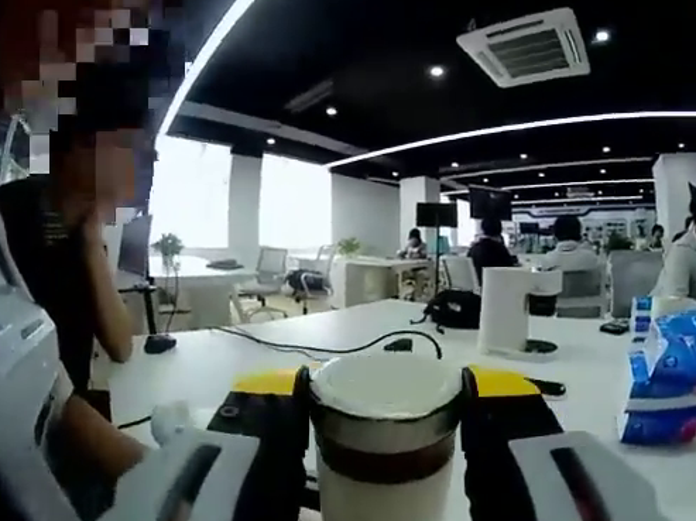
Distance from camera: which is greater, the spot at pixel (308,188) or the spot at pixel (165,92)?
Answer: The spot at pixel (308,188) is the farther one.
Tell me if the spot at pixel (501,335) is farther away than the spot at pixel (472,318).
Answer: No
What is the true 3D distance from the spot at pixel (501,335) to the spot at pixel (271,235)? Round it.
Answer: It comes to 5.1 m.
Compare the depth of the spot at pixel (236,329) and the spot at pixel (271,235). Which is farther?
Answer: The spot at pixel (271,235) is the farther one.
What's the depth of the spot at pixel (318,264) in this frame? Round it.
Answer: I'd say 3.5 m.
